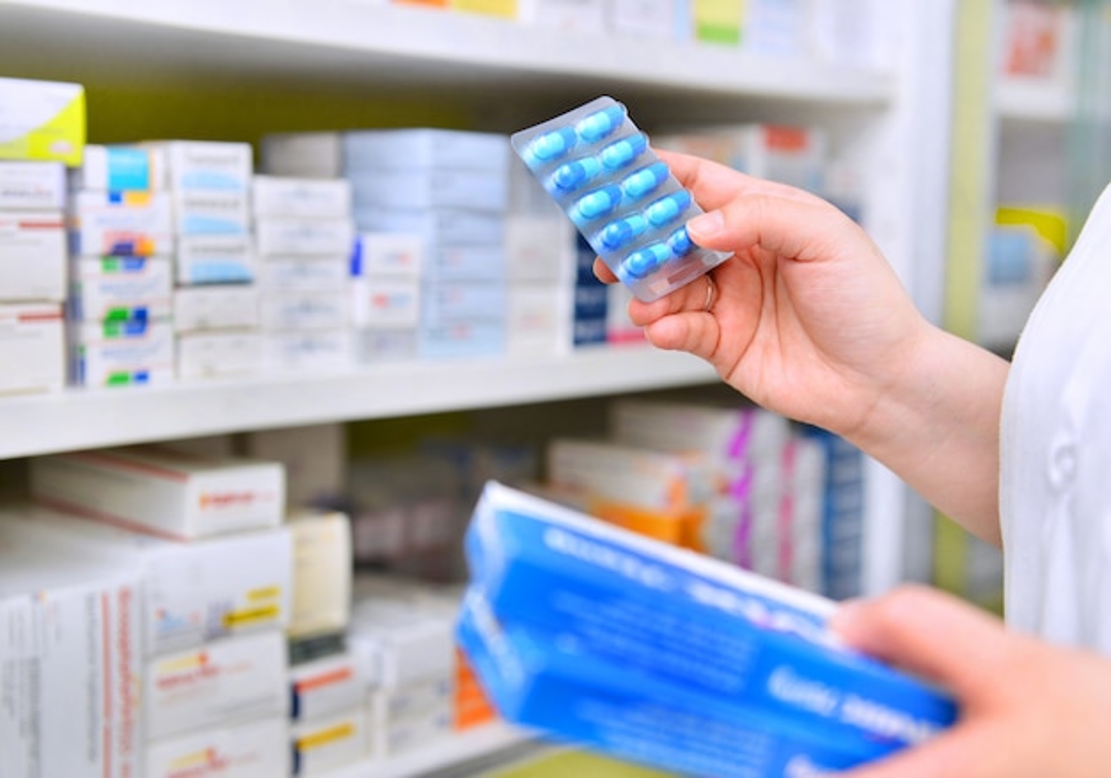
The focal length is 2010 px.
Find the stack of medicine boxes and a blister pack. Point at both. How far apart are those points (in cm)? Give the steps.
Stack of medicine boxes: pixel (430, 210), depth ≈ 120.0 cm
Blister pack: pixel (618, 196), depth ≈ 83.9 cm
Difference in the image plane ≈ 10.4 cm
Depth difference = 120.0 - 83.9 = 36.1 cm
Straight-line distance = sqrt(difference in the image plane^2 + depth difference^2) = sqrt(10.4^2 + 36.1^2) = 37.6 cm
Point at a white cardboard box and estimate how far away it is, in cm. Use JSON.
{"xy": [164, 491], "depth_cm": 110.1}
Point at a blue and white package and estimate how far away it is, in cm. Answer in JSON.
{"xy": [689, 620], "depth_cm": 63.7}
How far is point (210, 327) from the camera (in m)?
1.095
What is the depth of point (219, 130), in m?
1.377
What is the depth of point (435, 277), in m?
1.206
